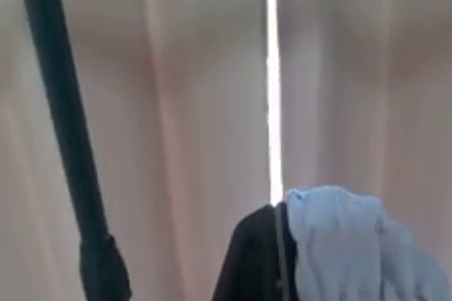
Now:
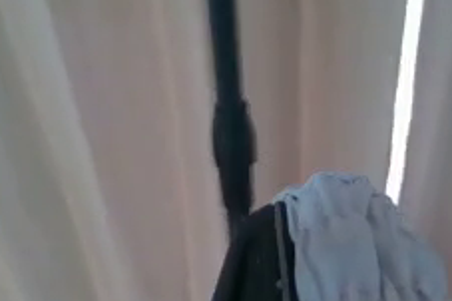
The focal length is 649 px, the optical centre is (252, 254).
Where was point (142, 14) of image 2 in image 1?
[0, 155]
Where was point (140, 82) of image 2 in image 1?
[6, 223]
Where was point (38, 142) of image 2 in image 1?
out of view
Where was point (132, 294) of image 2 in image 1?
out of view
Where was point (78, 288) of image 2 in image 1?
out of view
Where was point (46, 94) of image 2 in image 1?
out of view
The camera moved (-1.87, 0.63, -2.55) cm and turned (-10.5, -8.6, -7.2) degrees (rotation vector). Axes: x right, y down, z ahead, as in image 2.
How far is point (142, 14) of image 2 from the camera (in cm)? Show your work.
In image 1: (0, 155)
Lens distortion: small
Without the rotation = (0, 155) rotated by (10.5, 8.6, 7.2) degrees = (119, 10)
Disparity in x = 119 − 142 = -23 px
Pixels from centre = 119 − 252 = -133 px
Depth = (focal length × move right − pixels from centre × move ahead) ÷ disparity = (649 × (-1.87) − (-133) × (-2.55)) ÷ (-23) = (-1213.63 − 339.15) ÷ (-23) = -1552.78 ÷ (-23) = 67.5 cm
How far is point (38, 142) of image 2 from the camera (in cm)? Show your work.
In image 1: out of view, so can't triangulate
Estimated depth ≈ 84.9 cm
